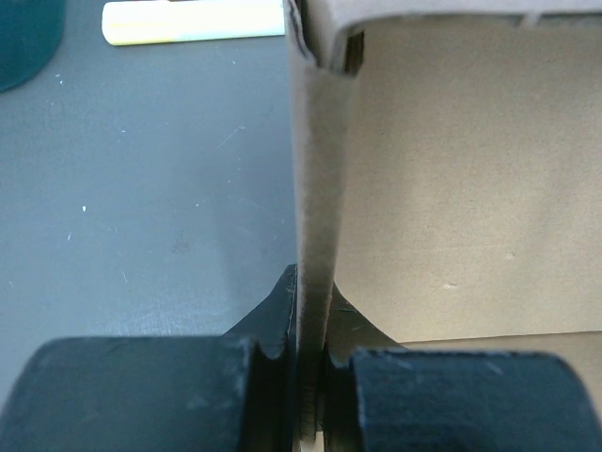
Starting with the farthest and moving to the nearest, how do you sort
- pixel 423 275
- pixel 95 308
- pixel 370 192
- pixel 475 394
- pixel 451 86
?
1. pixel 95 308
2. pixel 423 275
3. pixel 370 192
4. pixel 451 86
5. pixel 475 394

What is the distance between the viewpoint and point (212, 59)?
0.230 meters

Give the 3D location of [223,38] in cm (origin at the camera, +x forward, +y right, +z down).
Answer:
(23.1, -5.2, -11.9)

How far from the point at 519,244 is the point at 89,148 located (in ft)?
0.776

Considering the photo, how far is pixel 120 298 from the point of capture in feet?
0.681

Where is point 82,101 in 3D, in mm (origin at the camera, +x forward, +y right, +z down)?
(226, -139, -78)

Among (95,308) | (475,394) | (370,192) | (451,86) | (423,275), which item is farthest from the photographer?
(95,308)

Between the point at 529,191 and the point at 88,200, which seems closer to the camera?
the point at 529,191

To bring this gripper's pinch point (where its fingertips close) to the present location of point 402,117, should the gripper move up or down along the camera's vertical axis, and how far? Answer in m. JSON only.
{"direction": "up", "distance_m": 0.050}

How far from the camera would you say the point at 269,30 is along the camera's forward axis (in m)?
0.226

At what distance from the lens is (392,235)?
0.452 ft

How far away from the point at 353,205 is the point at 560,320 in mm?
150

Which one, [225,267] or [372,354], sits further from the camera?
[225,267]

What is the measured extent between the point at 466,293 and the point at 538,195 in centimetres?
5.9

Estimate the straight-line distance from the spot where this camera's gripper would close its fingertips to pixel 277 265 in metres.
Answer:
0.063

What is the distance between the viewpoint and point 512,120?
105 millimetres

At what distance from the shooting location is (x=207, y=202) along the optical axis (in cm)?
21.6

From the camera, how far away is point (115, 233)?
0.214 metres

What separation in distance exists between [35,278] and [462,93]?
0.237 m

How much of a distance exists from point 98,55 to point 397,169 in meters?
0.218

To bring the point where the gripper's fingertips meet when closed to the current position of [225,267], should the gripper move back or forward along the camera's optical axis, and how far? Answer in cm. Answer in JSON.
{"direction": "forward", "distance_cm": 6.1}

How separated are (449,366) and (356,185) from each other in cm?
9.0

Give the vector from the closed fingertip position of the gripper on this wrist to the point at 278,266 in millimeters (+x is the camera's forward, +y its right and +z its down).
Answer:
(61, -16, 3)

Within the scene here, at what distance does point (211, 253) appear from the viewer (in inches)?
8.31

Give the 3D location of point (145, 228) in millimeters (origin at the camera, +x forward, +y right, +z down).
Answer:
(214, -94, 1)

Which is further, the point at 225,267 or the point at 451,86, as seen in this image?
the point at 225,267

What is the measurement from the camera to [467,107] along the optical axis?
0.102 m
